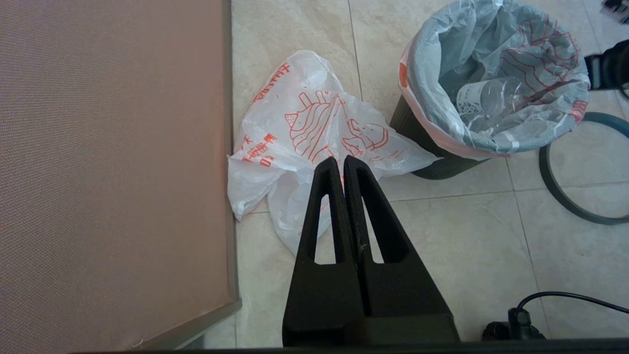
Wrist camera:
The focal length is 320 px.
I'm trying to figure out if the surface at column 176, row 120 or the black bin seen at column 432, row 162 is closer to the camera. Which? surface at column 176, row 120
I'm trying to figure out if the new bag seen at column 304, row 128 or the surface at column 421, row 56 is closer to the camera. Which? surface at column 421, row 56
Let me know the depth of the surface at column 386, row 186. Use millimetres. 703
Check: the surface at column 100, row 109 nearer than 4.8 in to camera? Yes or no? No
